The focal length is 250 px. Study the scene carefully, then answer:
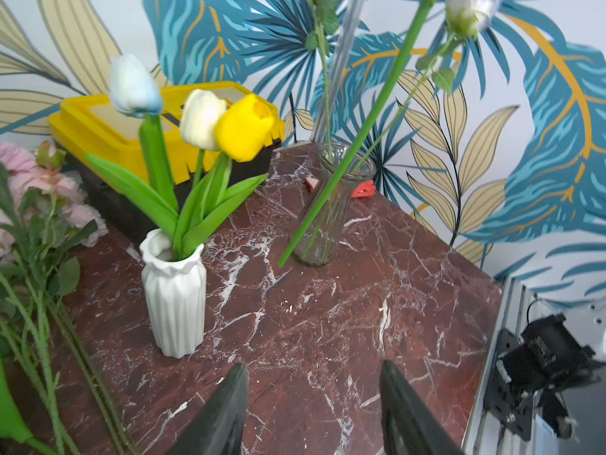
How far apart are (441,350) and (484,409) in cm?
9.8

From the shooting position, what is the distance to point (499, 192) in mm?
641

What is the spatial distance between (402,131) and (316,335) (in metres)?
0.622

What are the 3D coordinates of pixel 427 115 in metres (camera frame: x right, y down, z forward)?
(0.348, -0.294, 0.697)

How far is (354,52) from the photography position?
782 mm

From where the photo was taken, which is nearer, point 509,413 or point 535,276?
point 509,413

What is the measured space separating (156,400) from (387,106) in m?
0.828

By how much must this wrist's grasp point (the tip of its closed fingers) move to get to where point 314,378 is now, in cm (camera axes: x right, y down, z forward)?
(1.4, 15.9, 28.2)

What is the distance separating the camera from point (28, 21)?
1.162 feet

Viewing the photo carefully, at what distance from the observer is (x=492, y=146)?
24.35 inches

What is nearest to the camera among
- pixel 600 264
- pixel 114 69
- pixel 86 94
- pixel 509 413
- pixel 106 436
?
pixel 114 69

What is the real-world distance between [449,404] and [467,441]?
1.78 inches

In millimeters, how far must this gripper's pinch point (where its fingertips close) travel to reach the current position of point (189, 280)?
203

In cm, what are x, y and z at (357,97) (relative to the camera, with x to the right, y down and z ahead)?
(18.0, -39.8, 82.4)

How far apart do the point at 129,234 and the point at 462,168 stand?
788 mm

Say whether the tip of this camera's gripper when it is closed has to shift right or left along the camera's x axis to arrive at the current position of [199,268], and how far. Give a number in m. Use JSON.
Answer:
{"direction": "left", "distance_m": 0.111}

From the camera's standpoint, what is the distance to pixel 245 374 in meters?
0.096

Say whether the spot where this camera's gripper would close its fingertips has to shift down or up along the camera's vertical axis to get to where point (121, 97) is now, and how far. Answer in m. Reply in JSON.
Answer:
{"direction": "up", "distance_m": 0.141}

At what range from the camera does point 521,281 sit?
26.73 inches

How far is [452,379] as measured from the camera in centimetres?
43.5

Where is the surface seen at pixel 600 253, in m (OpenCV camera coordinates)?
(0.679, 0.054, 0.552)

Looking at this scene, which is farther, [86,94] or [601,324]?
[86,94]

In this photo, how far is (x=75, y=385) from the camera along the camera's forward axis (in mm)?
306

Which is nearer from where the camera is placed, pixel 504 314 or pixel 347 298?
pixel 347 298

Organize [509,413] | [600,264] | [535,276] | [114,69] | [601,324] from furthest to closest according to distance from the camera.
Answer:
1. [535,276]
2. [600,264]
3. [509,413]
4. [601,324]
5. [114,69]

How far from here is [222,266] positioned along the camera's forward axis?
0.466 m

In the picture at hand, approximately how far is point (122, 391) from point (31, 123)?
40.7 cm
